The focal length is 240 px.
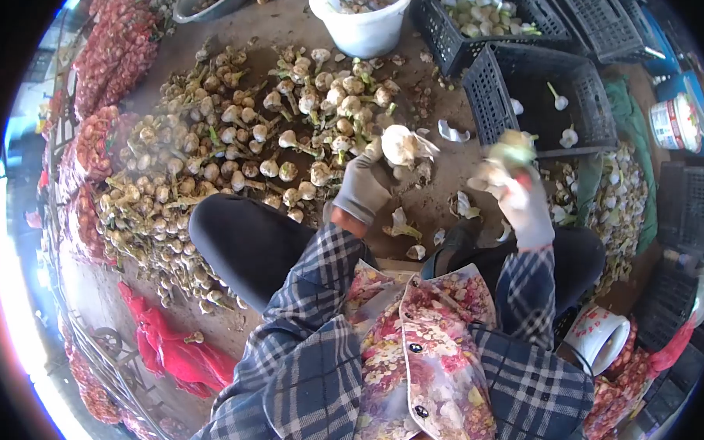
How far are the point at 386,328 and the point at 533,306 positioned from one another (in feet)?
0.722

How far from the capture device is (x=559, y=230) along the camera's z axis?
1.060 feet

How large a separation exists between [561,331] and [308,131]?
993mm

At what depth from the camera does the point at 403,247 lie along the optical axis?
703 millimetres

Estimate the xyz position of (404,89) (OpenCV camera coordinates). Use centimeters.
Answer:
(15.6, -40.2, 65.0)

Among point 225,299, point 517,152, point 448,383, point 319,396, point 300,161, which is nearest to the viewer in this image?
point 319,396

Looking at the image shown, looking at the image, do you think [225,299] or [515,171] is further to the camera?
[225,299]

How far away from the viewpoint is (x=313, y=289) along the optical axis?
0.329 metres

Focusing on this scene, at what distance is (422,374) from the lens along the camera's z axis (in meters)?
0.187

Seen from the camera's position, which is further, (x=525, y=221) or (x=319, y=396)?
(x=525, y=221)

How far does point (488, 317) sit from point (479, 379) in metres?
0.206

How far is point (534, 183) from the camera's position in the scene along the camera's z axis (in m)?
0.250

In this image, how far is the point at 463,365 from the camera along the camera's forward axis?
7.77 inches

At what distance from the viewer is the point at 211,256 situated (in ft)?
1.151

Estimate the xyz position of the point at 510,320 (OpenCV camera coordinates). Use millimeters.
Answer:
(236, 152, 281)

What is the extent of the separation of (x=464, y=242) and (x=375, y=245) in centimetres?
25.8

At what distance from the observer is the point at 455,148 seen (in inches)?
25.38

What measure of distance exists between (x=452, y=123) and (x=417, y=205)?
10.94 inches

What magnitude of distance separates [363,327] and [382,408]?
171mm

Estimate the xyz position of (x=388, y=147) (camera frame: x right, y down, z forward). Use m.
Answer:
(0.049, -0.097, 0.312)

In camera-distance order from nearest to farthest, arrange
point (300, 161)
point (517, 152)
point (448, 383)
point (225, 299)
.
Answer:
point (448, 383) < point (517, 152) < point (300, 161) < point (225, 299)

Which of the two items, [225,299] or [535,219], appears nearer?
[535,219]

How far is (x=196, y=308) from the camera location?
0.923 meters
